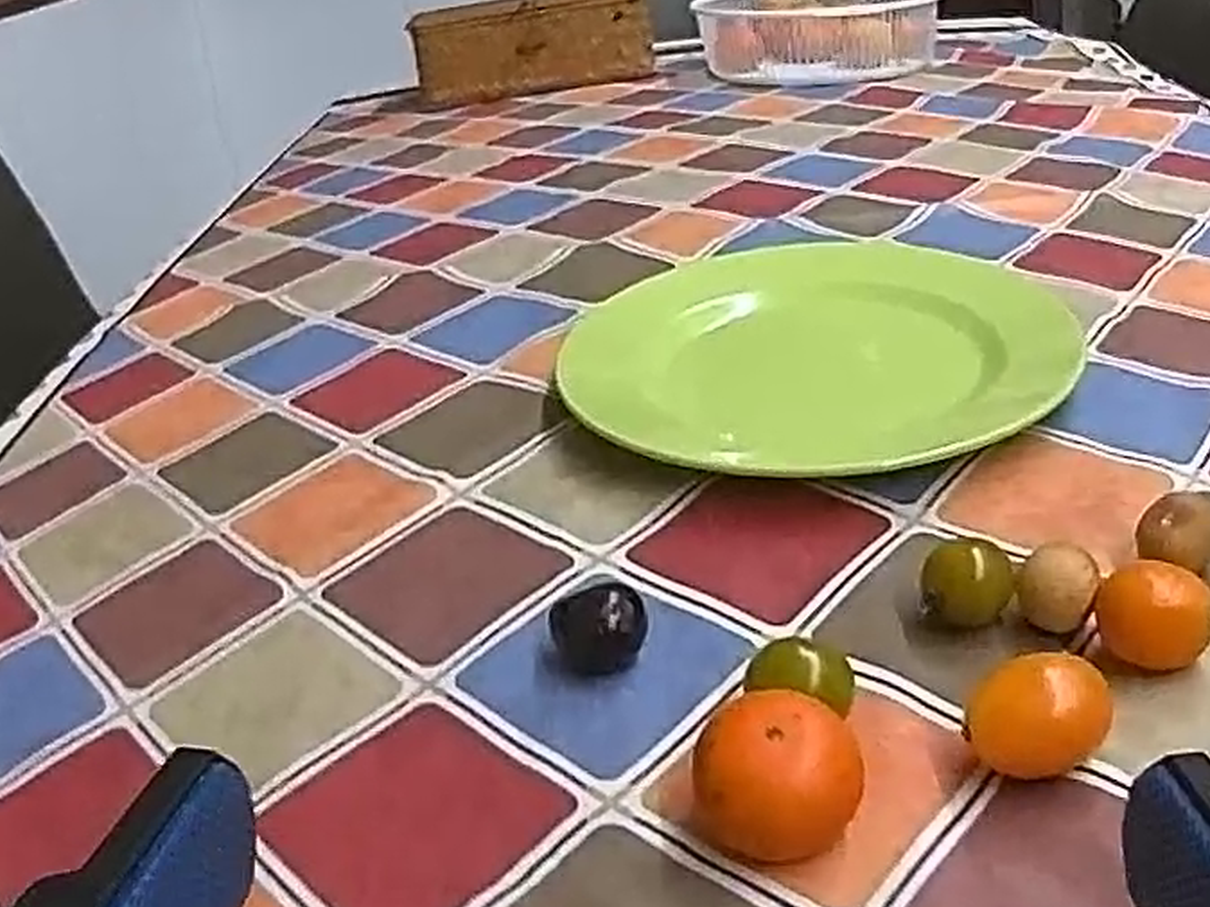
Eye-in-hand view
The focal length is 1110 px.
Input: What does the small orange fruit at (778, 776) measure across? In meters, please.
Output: 0.039
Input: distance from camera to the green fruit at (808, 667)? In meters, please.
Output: 0.274
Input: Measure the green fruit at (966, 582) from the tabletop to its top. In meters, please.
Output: 0.023
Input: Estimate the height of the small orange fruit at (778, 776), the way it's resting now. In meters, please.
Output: 0.033
